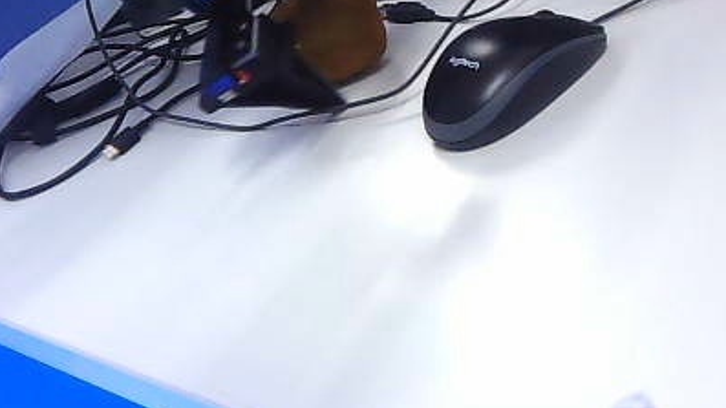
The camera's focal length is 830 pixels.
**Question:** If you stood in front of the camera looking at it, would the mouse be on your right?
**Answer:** no

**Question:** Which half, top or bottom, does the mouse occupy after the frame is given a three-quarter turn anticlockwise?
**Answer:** bottom

